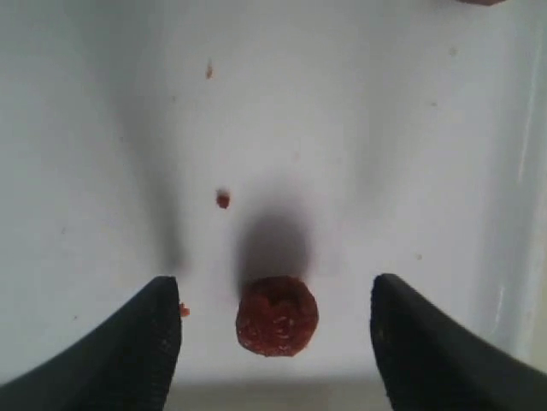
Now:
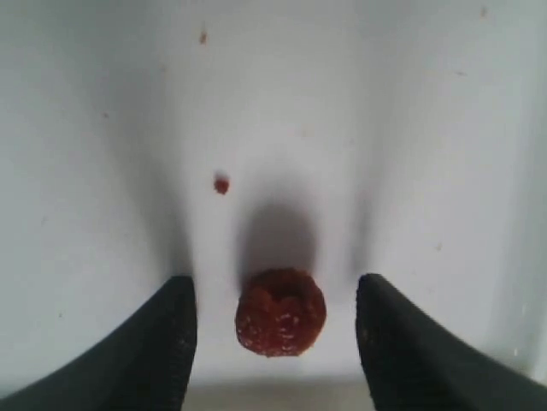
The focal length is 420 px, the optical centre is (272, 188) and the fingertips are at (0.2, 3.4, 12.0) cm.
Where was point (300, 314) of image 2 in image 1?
[295, 317]
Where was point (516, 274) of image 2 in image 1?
[488, 278]
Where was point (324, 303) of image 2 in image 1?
[316, 307]
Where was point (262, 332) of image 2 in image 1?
[261, 333]
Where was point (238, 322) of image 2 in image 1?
[239, 324]
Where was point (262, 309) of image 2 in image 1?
[260, 312]
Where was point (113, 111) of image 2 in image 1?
[127, 134]
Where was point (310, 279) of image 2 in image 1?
[303, 285]
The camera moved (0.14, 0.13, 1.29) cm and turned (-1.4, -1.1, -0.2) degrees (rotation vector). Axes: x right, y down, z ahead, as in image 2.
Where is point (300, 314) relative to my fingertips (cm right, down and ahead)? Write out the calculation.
In image 1: (295, 317)
Lens distortion: small
With the camera's turn undone = (295, 317) rotated by (1.4, 1.1, 0.2) degrees = (302, 306)
Disparity in y = 306 - 314 = -8 px, too small to triangulate
Estimated depth ≈ 11.1 cm
Right of the camera = (x - centre x) · depth / focal length = (300 - 272) · 11.1 / 420 = 0.7 cm
Down from the camera = (y - centre y) · depth / focal length = (314 - 188) · 11.1 / 420 = 3.3 cm
Offset = (right, down, depth) - fingertips = (0.7, 3.3, 11.1) - (0.2, 3.4, 12.0) = (0.5, -0.1, -0.9) cm
Between the fingers? yes
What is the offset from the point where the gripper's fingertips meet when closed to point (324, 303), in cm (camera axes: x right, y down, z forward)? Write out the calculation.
In image 1: (316, 307)
Lens distortion: small
With the camera's turn undone = (316, 307) rotated by (1.4, 1.1, 0.2) degrees = (323, 296)
Disparity in y = 296 - 303 = -7 px, too small to triangulate
Estimated depth ≈ 11.8 cm
Right of the camera = (x - centre x) · depth / focal length = (324 - 272) · 11.8 / 420 = 1.5 cm
Down from the camera = (y - centre y) · depth / focal length = (303 - 188) · 11.8 / 420 = 3.2 cm
Offset = (right, down, depth) - fingertips = (1.5, 3.2, 11.8) - (0.2, 3.4, 12.0) = (1.3, -0.2, -0.2) cm
Between the fingers? yes
